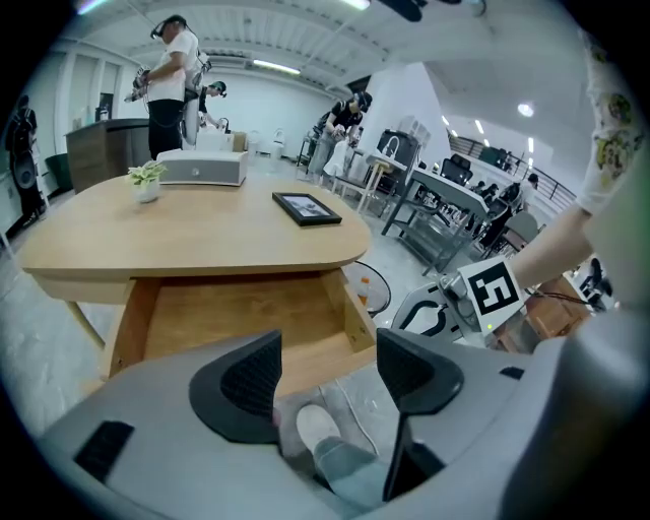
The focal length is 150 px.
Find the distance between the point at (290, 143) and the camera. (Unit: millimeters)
4338 mm

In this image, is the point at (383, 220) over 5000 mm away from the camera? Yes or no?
no

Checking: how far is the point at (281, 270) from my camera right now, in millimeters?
203 mm

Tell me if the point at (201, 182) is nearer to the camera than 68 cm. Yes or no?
yes

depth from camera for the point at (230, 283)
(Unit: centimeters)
25.6 cm

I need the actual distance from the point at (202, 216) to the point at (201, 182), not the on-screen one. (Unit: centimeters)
19.1 cm

